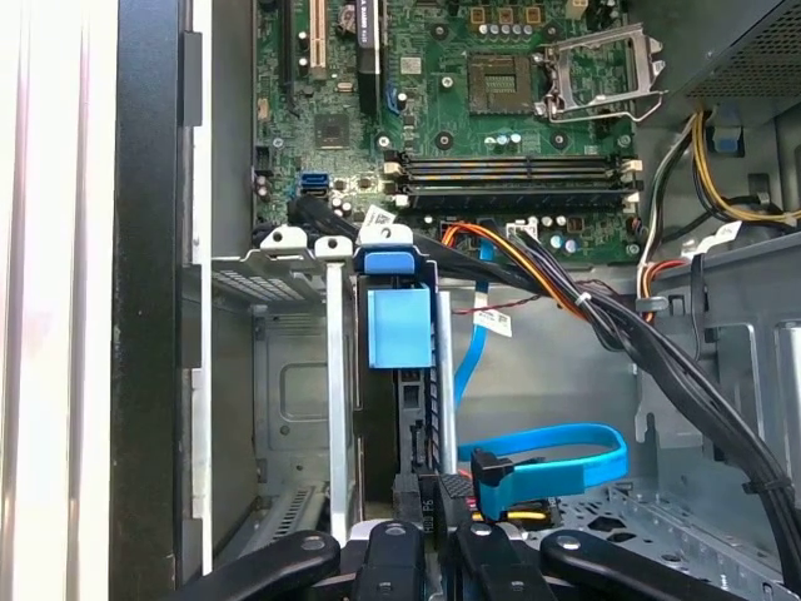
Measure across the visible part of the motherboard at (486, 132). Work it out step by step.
True span ≈ 24.3 cm
Edges: (255, 132), (633, 132)
Apparent span = 633 − 255 = 378 px
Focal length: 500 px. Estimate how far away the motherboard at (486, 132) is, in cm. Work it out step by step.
Depth = focal length × true span ÷ apparent span = 500 × 24.3 ÷ 378 = 32.1 cm
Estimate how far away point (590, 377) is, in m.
0.326
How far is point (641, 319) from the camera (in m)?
0.250
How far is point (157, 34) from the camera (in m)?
0.151
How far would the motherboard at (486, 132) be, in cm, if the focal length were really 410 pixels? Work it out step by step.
Depth = focal length × true span ÷ apparent span = 410 × 24.3 ÷ 378 = 26.4 cm
